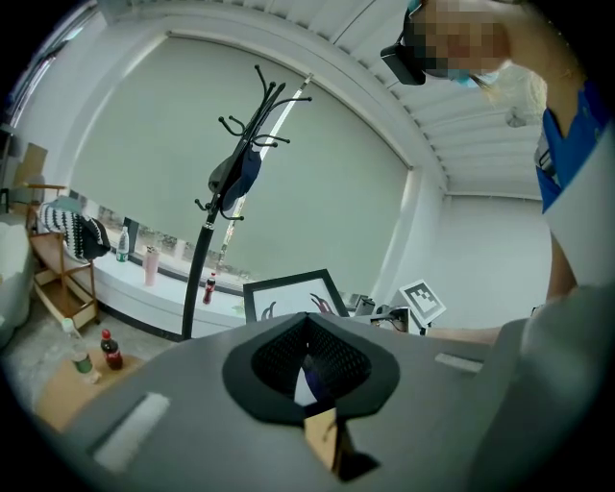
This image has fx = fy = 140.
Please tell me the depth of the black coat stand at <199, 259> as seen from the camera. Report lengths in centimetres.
50.1 cm
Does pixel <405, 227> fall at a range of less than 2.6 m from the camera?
Yes
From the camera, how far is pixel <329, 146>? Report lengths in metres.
1.225 m
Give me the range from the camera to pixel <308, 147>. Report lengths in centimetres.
115.0 cm
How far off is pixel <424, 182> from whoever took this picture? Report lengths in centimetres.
175.2 cm
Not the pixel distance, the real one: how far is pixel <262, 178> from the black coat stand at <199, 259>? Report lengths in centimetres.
79.3 cm
